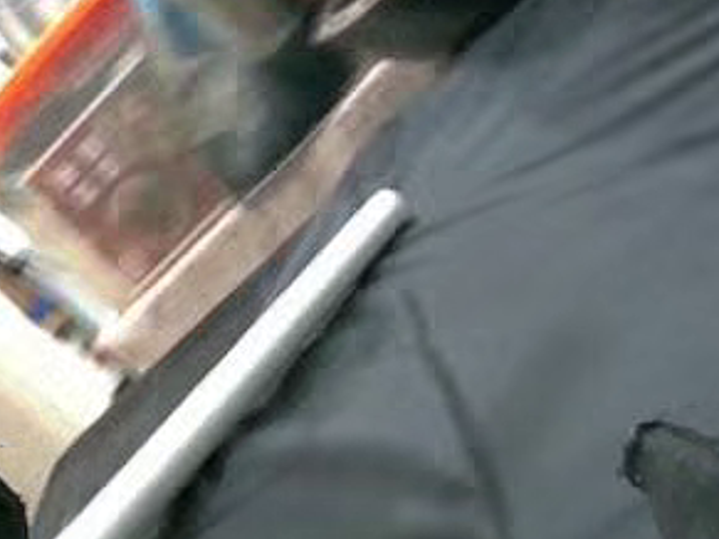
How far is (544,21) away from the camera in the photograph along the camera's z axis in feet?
2.349

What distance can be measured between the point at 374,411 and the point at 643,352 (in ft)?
0.531

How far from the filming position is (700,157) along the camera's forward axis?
0.426 metres

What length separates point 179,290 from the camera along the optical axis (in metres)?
1.179

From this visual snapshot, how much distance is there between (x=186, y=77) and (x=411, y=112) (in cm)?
39.1

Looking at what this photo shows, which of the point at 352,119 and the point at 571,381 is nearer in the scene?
the point at 571,381

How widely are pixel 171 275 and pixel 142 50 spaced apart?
10.04 inches

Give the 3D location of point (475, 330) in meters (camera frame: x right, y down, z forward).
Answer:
(0.052, 0.028, 0.462)

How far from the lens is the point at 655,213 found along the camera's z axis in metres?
0.419

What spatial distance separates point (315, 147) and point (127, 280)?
279 millimetres

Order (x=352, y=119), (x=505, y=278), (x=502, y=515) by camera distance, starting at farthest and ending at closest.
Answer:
(x=352, y=119) > (x=505, y=278) > (x=502, y=515)

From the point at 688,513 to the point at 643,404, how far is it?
0.244 m

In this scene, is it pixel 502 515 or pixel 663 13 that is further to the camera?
pixel 663 13

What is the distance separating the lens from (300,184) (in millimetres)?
1153

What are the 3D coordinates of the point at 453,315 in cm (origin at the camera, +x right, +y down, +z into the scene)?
(4.4, 2.3, 49.1)

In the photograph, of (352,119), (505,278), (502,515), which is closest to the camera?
(502,515)

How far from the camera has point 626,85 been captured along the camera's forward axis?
21.03 inches

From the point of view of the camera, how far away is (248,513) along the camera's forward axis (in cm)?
50.1

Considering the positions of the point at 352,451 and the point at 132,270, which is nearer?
the point at 352,451

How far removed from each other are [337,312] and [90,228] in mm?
631

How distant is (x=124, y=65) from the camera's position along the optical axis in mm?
1113

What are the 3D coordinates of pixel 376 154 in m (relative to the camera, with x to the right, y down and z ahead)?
(0.012, -0.088, 0.800)

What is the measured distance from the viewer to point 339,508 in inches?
17.09
